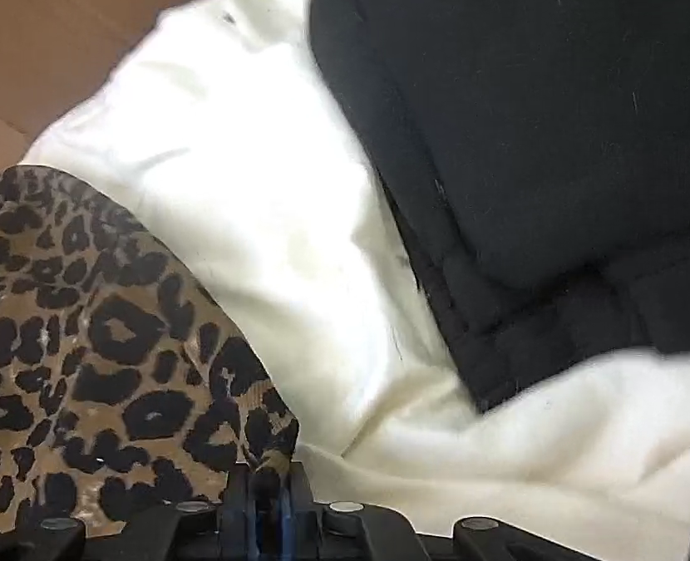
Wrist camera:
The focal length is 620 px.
Question: Check if pixel <495, 272> is closer to camera than pixel <662, 315>. Answer yes or no.
Answer: No

Question: Check if pixel <636, 381> is closer to camera than pixel <27, 343>. Answer yes or no.
Answer: Yes

Question: Check if pixel <63, 302> is closer to camera than pixel <194, 513>. Answer yes or no.
Answer: No

Question: Give me the range from the camera to pixel <406, 528>.
Answer: 9.1 centimetres

Question: If you stretched a string from pixel <63, 302> straight to pixel <27, 343>, how long would it be?
Answer: 2.7 centimetres

